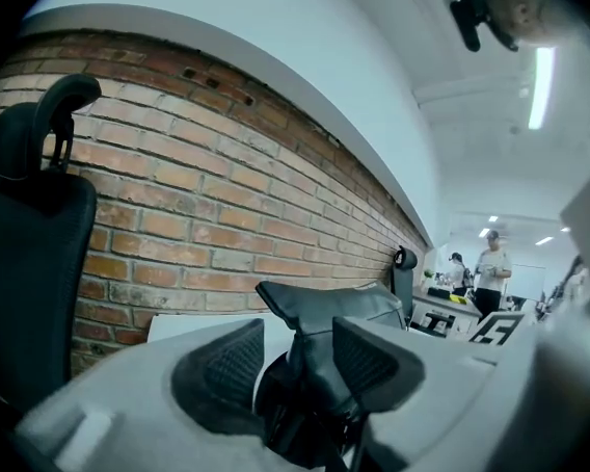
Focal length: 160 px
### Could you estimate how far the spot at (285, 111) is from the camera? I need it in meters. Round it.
0.45

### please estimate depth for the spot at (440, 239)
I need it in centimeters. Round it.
191

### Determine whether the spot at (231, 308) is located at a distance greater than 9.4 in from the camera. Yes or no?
Yes

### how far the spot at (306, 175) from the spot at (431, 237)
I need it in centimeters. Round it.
195

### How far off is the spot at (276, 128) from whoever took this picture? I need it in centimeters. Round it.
44

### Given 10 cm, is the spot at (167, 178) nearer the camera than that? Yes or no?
No

